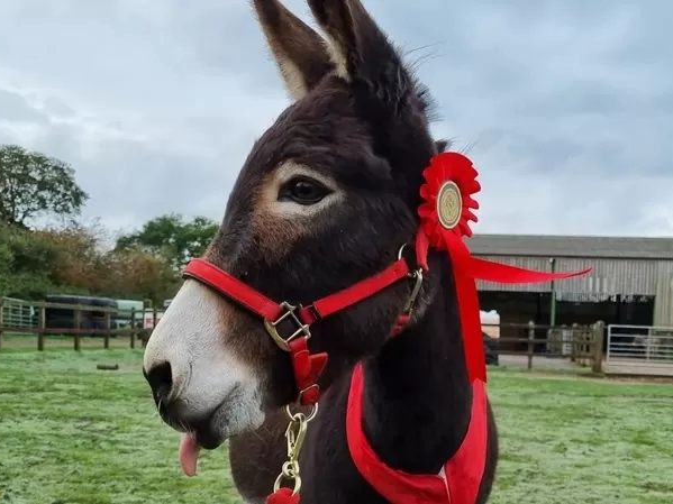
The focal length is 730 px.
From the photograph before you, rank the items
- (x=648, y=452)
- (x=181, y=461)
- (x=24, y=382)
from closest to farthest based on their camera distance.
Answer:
(x=181, y=461) < (x=648, y=452) < (x=24, y=382)

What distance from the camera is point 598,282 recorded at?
35780 mm

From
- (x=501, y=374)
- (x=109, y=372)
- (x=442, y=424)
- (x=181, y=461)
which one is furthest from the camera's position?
(x=501, y=374)

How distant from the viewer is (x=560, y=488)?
237 inches

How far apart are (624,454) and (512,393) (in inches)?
222

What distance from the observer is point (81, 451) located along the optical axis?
6943mm

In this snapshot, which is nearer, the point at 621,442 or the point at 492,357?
the point at 621,442

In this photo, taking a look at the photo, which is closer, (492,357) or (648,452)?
(648,452)

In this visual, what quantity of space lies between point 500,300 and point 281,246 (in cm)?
3744

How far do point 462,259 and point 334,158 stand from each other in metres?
0.60

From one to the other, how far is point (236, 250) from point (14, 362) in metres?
15.8

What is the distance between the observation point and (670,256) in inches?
1379

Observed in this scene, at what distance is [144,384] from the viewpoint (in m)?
13.2

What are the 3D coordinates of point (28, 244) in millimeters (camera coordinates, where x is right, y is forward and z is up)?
(-15860, 38080, 407)

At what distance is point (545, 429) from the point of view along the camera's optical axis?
9.15 meters

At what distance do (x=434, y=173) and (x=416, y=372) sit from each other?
63cm

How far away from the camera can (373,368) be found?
2.40 meters

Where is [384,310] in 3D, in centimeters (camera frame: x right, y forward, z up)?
(14, 202, -16)

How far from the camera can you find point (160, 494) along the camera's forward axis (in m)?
5.59

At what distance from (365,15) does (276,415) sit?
1.91 m

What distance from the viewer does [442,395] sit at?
2349mm

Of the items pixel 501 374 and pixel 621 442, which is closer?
pixel 621 442

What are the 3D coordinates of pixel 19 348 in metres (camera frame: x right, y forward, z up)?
(-8.72, 20.35, -2.66)
